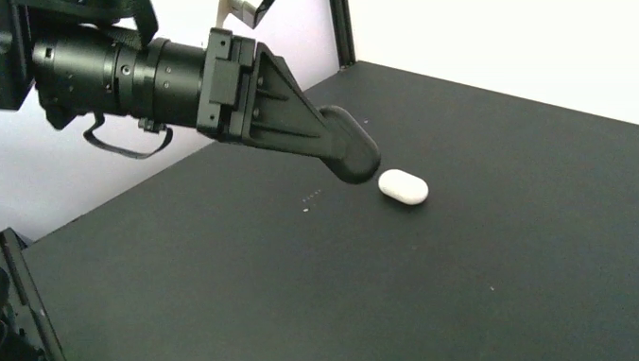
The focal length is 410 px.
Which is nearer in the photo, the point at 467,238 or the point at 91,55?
the point at 91,55

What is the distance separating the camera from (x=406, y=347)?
0.36 metres

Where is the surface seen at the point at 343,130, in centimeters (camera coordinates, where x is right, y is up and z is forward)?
(1.8, 3.5, 29.6)

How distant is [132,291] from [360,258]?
26.8cm

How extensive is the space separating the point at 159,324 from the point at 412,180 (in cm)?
33.3

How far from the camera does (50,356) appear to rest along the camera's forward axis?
0.41m

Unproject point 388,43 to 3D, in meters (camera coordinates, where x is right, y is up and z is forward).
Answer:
(0.144, 0.281, 0.851)

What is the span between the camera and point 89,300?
0.48 metres

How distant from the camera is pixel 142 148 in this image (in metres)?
0.72

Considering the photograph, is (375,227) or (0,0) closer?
(0,0)

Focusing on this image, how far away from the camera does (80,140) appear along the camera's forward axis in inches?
25.61

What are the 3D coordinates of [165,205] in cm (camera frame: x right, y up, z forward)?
(-22.4, -3.7, 60.0)

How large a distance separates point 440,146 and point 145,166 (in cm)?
50.8

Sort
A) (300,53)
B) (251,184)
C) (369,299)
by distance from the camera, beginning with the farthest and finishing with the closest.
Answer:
(300,53)
(251,184)
(369,299)

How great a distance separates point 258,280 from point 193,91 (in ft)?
0.84

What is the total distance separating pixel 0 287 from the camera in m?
0.35

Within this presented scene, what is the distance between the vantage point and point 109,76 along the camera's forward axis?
0.25 meters

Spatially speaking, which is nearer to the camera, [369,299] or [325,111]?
[325,111]

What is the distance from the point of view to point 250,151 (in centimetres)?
68.0

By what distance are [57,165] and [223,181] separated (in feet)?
0.87

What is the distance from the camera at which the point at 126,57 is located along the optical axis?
10.04 inches

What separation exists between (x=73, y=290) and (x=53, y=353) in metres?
0.09

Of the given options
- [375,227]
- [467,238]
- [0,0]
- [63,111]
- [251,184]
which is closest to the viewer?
[0,0]
